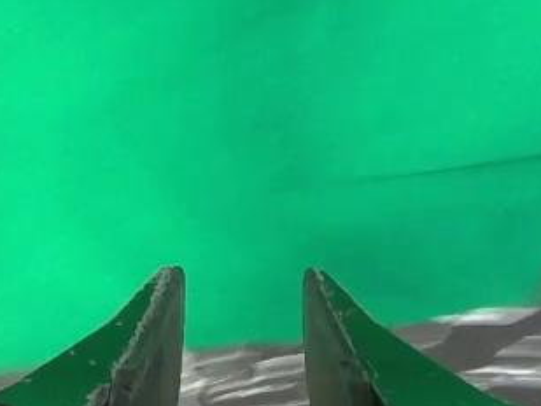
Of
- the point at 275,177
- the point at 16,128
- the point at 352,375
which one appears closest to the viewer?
the point at 352,375

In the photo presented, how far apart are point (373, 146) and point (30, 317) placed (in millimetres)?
150

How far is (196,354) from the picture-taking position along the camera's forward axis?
0.280 meters

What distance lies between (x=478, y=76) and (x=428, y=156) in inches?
1.53

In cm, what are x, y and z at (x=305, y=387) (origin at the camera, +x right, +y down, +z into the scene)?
(1.5, 7.9, 29.6)

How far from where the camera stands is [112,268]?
0.868ft

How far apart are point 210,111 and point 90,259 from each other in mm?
73

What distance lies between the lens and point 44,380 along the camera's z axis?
0.087m

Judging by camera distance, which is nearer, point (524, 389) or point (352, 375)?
point (352, 375)

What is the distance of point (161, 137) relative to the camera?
10.21 inches

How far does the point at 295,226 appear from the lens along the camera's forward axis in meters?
0.278

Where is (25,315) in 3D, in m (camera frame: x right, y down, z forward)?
(-0.094, 0.043, 0.260)

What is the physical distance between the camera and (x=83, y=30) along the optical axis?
245 mm

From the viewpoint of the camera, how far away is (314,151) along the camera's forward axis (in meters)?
0.272

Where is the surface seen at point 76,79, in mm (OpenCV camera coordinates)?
(-71, -45, 248)

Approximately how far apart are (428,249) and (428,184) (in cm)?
2.8

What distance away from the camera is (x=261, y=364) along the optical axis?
28.8cm

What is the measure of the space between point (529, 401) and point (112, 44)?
0.247 meters

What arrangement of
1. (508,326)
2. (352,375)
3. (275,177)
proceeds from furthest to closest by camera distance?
(508,326)
(275,177)
(352,375)

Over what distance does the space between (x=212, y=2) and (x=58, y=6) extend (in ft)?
0.182

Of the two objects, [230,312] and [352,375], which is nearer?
[352,375]

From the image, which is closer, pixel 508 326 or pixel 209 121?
pixel 209 121

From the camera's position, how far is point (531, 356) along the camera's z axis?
32.2 cm
